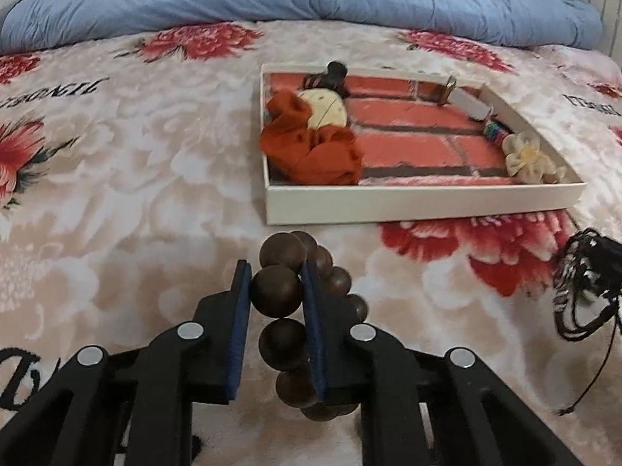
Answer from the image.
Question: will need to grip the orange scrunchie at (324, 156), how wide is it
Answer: It measures about 75 millimetres.

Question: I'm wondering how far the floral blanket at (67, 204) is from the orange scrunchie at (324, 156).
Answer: Roughly 219 millimetres.

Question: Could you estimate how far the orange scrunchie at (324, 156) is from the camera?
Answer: About 227 millimetres.

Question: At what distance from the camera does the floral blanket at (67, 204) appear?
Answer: Close to 245 millimetres.

